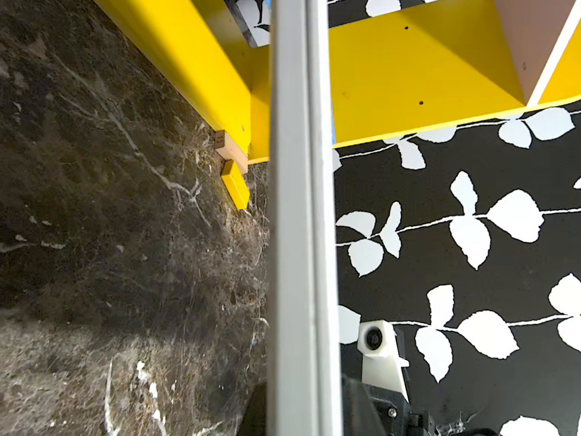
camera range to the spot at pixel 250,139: 56.2 cm
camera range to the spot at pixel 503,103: 46.6 cm
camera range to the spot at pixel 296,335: 6.4 cm
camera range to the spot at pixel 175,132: 39.1 cm
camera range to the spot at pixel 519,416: 67.5 cm
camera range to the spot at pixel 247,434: 7.8 cm
